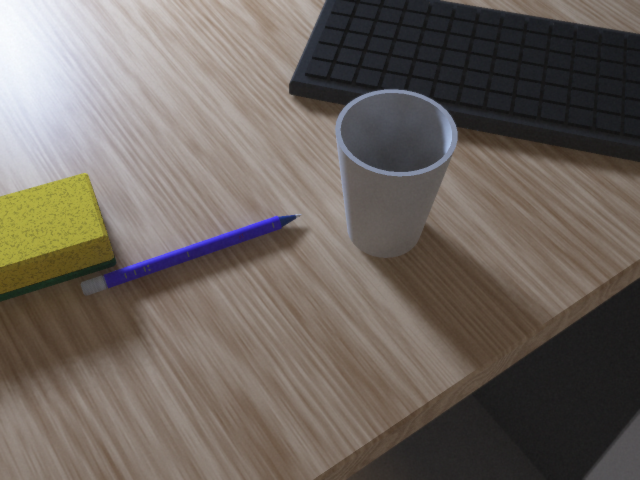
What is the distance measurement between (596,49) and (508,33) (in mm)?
67

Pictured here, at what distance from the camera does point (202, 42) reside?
1.962 feet

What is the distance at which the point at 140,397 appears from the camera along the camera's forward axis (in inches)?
16.30

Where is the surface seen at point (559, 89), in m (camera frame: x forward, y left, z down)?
(0.544, -0.173, -0.108)

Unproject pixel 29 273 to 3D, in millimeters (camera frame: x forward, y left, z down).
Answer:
(440, 169, 20)

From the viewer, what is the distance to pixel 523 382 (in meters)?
1.175

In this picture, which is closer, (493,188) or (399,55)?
(493,188)

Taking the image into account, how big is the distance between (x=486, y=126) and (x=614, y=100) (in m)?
0.094

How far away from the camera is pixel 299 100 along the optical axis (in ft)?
1.834

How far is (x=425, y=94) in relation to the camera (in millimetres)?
539

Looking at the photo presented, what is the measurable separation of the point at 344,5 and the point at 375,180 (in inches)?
9.86

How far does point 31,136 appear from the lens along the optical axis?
0.533m

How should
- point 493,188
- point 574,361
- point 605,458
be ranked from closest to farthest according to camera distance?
point 493,188
point 574,361
point 605,458

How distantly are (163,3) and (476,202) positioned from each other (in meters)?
0.317

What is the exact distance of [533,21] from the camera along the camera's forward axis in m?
0.592

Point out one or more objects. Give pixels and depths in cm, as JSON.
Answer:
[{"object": "pen", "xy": [185, 254], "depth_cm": 46.3}]

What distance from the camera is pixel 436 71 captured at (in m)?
0.559
